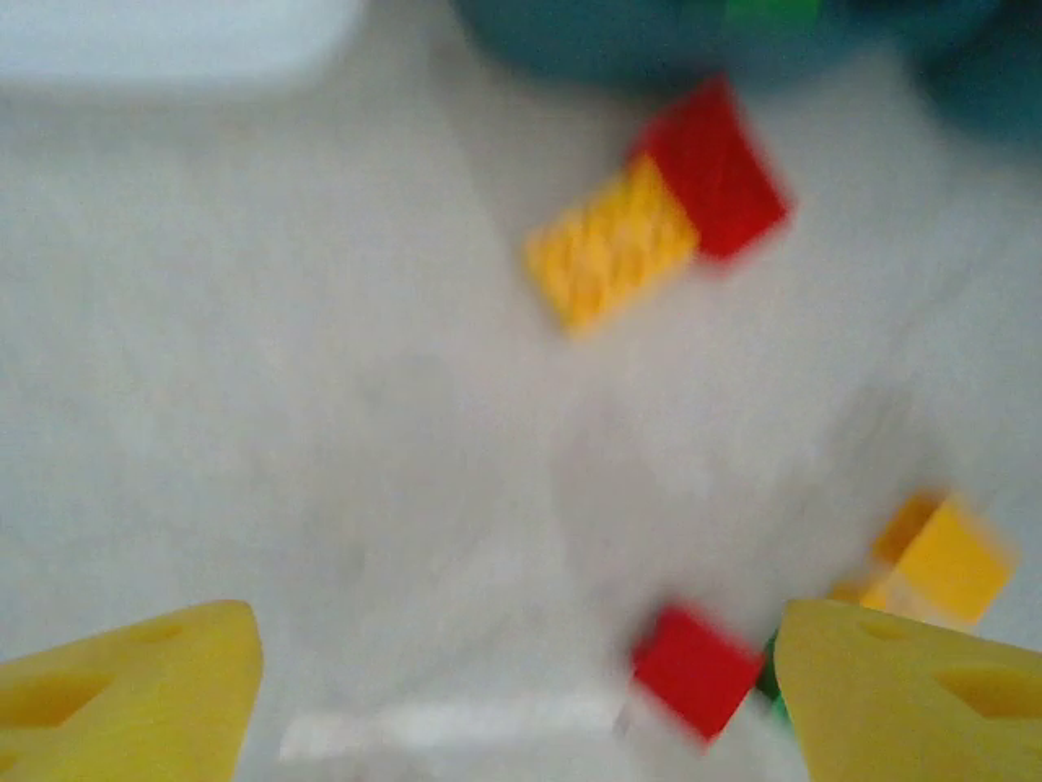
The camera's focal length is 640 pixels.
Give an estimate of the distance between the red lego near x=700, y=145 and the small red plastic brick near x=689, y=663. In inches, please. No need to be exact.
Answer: 6 in
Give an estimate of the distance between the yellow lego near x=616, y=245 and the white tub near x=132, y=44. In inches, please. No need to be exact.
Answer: 6 in
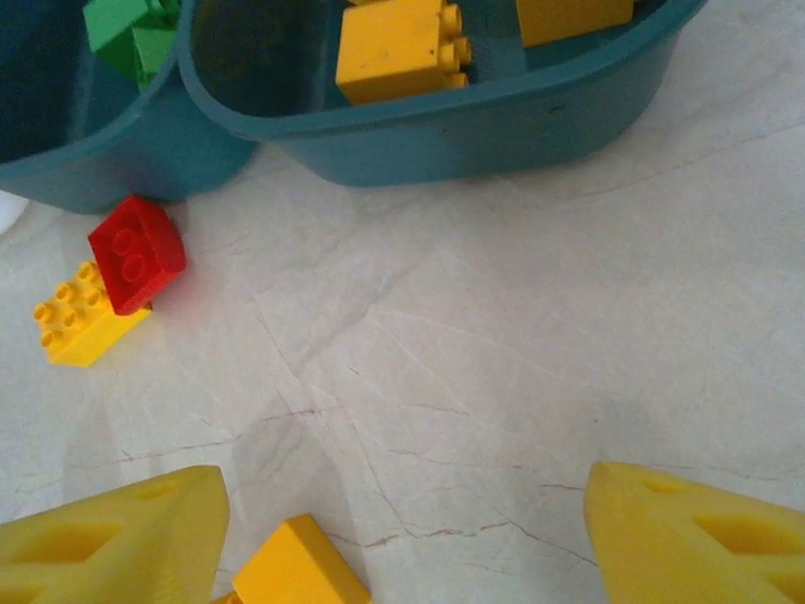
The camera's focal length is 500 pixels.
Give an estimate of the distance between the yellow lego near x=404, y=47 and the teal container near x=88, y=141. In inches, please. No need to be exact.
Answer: 5 in
